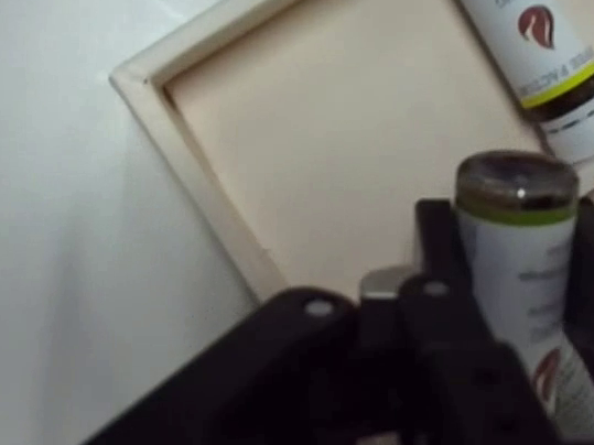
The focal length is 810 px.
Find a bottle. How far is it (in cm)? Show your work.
Pixel: (544, 57)
Opposite edges: (484, 43), (558, 2)
Size in pixels = √((558 - 484)² + (43 - 2)²) = 85 px
Actual size ≈ 2.2 cm
Distance from the camera = focal length · actual size / size in pixels = 810 · 2.2 / 85 = 21.0 cm
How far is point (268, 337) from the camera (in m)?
0.11
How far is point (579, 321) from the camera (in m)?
0.15
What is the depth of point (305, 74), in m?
0.23
